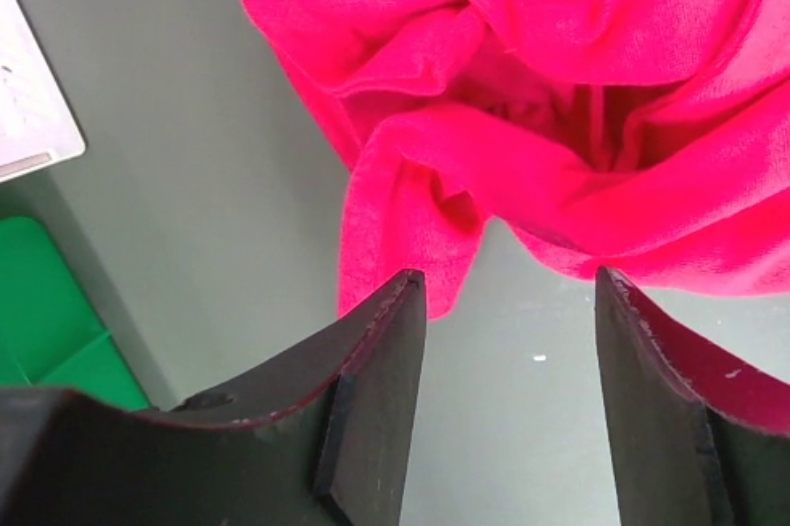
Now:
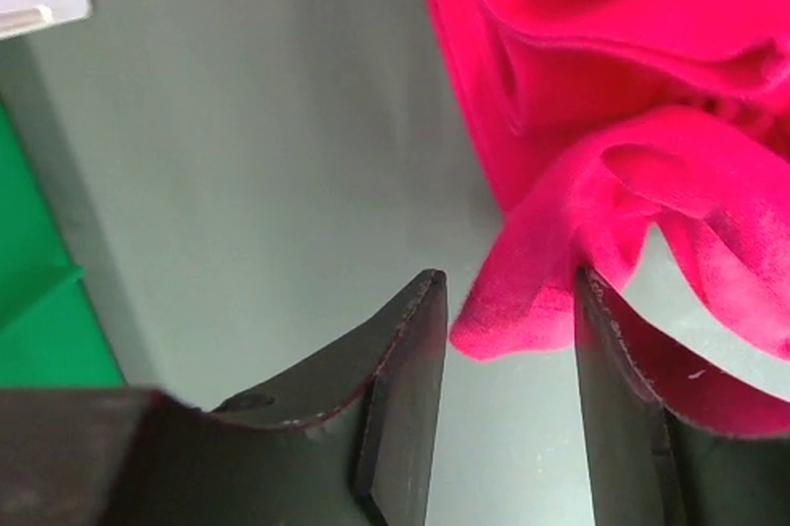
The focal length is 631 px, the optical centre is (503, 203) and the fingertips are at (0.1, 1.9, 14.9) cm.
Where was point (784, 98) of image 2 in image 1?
[539, 90]
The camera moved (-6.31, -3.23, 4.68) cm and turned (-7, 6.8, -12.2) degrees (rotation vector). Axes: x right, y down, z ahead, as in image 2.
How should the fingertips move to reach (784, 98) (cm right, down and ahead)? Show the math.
Same point in image 1: (539, 90)
Lens distortion: small
Without the rotation = (539, 90) rotated by (7, -6.8, 12.2) degrees = (497, 12)
Shift in x = 497 - 784 = -287 px
Pixels from centre = 497 - 503 = -6 px
Depth = (focal length × move right - pixels from centre × move ahead) / shift = (631 × (-6.31) - (-6) × 4.68) / (-287) = (-3981.61 - (-28.08)) / (-287) = -3953.53 / (-287) = 13.8 cm
Right of the camera = (x - centre x) × depth / focal length = (784 - 503) × 13.8 / 631 = 6.1 cm
Down from the camera = (y - centre y) × depth / focal length = (98 - 203) × 13.8 / 631 = -2.3 cm
From the fingertips = (right, down, depth) - fingertips = (6.1, -2.3, 13.8) - (0.1, 1.9, 14.9) = (6.0, -4.2, -1.1) cm
Would the fingertips close on that exact spot? no
